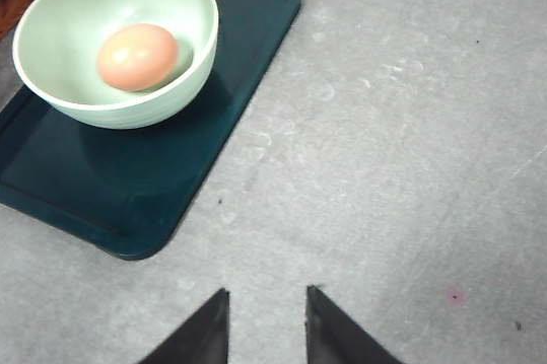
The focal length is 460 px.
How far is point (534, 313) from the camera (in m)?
0.270
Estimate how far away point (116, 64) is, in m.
0.322
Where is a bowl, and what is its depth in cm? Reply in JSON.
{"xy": [62, 28], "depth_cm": 32.9}
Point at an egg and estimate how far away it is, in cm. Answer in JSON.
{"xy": [137, 57], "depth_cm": 32.3}
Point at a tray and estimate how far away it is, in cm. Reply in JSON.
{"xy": [119, 189], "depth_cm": 31.3}
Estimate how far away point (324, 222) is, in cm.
30.1
